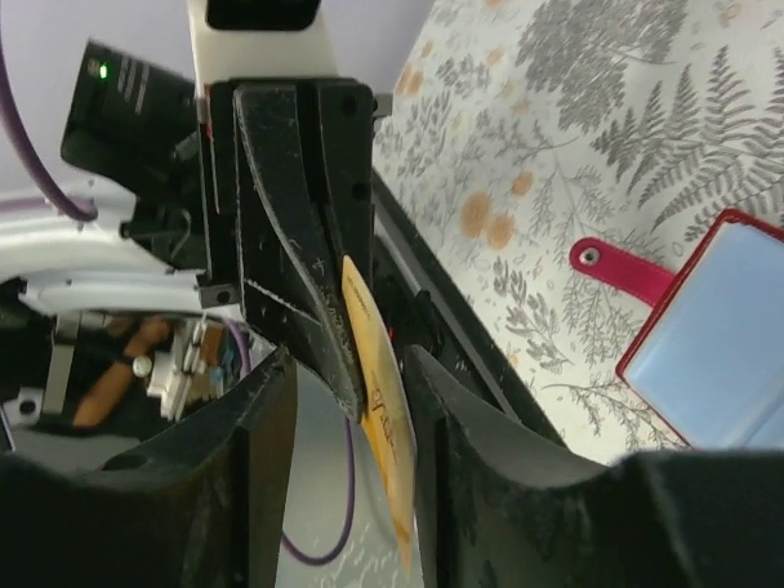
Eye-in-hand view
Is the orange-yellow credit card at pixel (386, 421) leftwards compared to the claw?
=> nope
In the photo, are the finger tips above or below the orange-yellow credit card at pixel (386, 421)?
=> above
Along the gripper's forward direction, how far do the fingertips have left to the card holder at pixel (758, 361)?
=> ~5 centimeters
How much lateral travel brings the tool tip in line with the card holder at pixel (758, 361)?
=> right by 18 centimeters
